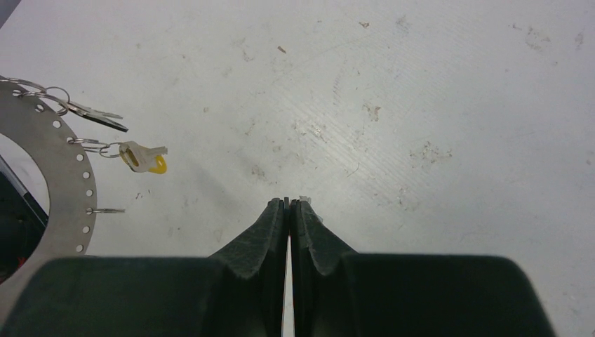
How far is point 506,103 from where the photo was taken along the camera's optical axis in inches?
10.98

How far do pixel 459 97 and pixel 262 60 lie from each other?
0.687 ft

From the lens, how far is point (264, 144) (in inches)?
12.97

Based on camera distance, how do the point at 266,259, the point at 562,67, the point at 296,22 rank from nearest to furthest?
1. the point at 266,259
2. the point at 562,67
3. the point at 296,22

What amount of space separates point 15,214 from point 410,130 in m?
0.480

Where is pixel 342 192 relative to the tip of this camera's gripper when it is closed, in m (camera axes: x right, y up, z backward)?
(0.049, -0.006, -0.154)

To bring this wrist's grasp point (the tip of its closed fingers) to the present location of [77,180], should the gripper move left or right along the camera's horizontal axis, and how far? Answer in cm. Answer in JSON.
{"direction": "left", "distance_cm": 12.7}

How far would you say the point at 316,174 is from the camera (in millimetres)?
312

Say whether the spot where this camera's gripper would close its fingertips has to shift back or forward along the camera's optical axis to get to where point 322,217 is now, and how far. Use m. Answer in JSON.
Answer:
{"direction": "forward", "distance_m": 0.156}

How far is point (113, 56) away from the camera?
1.295 feet

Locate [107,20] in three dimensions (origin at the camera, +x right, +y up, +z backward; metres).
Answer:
(-0.254, 0.198, -0.405)

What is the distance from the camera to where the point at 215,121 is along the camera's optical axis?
0.347 m

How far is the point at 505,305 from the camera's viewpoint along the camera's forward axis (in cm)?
3.1

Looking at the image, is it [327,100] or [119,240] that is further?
[119,240]

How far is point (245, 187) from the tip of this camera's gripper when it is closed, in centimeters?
18.6

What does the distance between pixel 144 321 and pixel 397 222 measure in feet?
0.931

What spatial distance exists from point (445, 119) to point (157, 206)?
0.322 m

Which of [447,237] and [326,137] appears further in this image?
[326,137]

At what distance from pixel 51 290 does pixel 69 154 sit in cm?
18.1

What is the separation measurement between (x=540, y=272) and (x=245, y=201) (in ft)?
0.905

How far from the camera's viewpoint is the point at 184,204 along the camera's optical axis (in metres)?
0.343

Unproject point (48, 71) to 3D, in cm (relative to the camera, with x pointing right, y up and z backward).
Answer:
(-34.5, 13.5, -41.9)

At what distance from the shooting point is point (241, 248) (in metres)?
0.085

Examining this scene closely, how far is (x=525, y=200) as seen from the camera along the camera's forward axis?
0.870 ft

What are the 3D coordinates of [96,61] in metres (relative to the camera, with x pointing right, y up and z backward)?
(-0.264, 0.142, -0.401)

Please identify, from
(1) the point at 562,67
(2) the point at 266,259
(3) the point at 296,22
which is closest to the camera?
(2) the point at 266,259

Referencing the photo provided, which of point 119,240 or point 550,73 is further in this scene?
point 119,240
